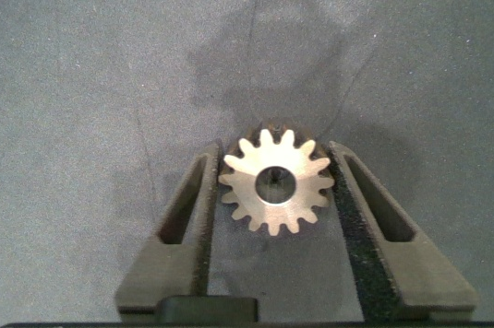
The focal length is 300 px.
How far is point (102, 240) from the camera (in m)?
0.157
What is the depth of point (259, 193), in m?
0.113
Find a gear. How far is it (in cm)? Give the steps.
Location: (275, 182)
Edge pixels: (265, 223), (289, 129)
Apparent size = √((289 − 265)² + (223 − 129)²) = 97 px
Physical size ≈ 3.6 cm
Distance from the camera = focal length × physical size ÷ apparent size = 300 × 3.6 ÷ 97 = 11.1 cm
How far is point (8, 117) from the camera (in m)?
0.139
